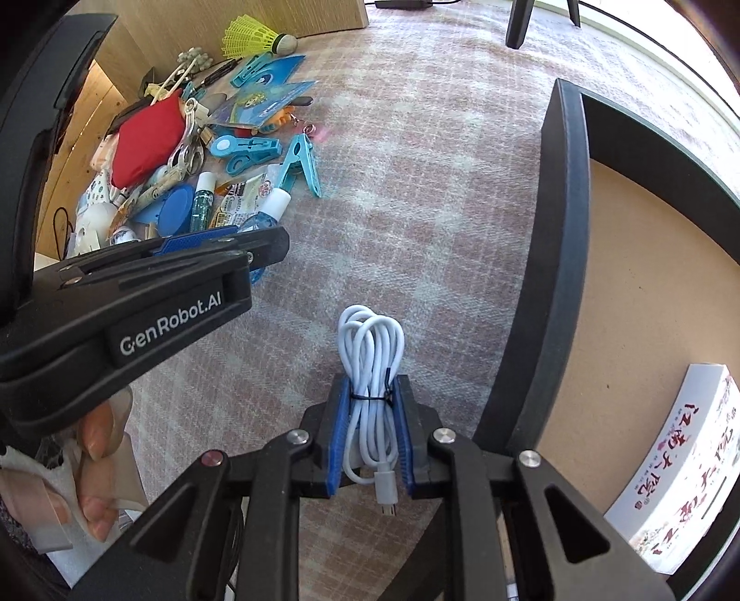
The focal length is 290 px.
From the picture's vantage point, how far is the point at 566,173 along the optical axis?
0.270 feet

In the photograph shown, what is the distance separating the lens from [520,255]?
12.8cm

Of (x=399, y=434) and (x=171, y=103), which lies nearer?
(x=399, y=434)

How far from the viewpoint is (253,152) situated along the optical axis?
16.2 centimetres

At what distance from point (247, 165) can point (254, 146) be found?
20 mm

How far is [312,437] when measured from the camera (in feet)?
0.251

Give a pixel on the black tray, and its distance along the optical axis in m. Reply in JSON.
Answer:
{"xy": [562, 259], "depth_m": 0.080}

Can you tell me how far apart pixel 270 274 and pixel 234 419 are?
0.094 meters

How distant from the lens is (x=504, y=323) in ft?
0.414

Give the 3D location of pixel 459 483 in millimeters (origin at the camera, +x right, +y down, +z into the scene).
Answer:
(21, 43, 58)

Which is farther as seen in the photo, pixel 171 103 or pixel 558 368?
pixel 171 103

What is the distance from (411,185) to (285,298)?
0.311 feet

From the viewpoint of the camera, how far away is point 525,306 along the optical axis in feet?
0.363

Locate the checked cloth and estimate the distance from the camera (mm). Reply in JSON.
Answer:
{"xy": [416, 185], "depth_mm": 146}

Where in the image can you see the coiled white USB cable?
(370,365)

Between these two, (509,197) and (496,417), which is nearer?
(496,417)

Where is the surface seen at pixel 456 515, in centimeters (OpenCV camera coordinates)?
(1.9, 4.6, 4.8)

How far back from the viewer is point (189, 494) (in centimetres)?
4.9

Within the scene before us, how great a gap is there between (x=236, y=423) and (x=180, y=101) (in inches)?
12.92

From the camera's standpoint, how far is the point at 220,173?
0.187 m
